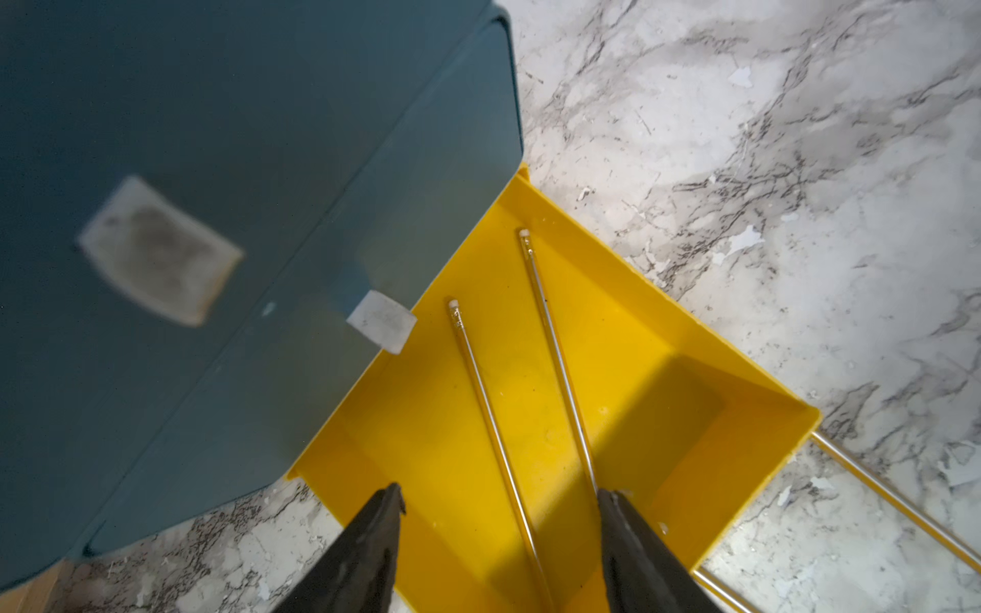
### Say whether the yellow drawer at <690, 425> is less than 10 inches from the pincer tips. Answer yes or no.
Yes

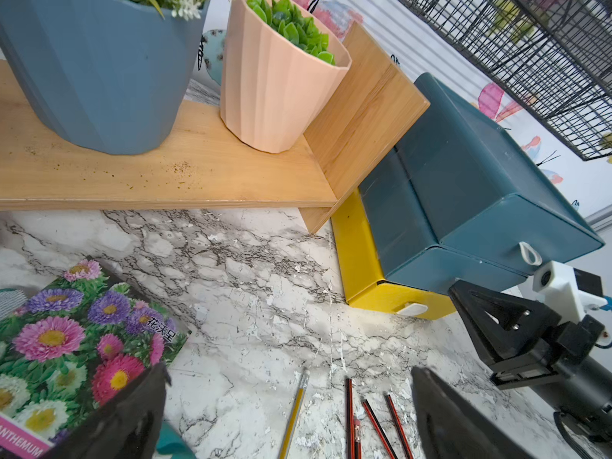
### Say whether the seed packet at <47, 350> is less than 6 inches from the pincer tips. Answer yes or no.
No

